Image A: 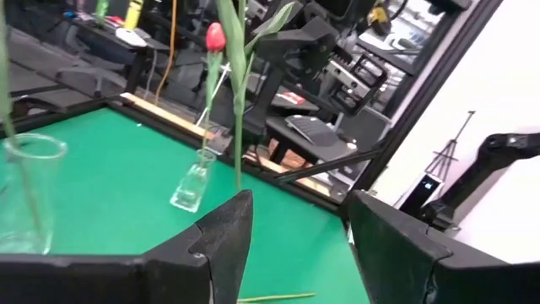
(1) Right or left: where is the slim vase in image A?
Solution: left
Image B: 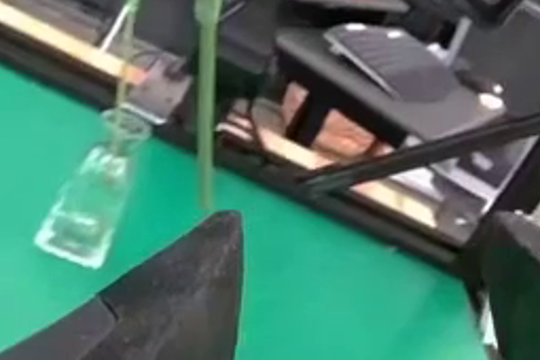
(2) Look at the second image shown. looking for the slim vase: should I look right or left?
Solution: left
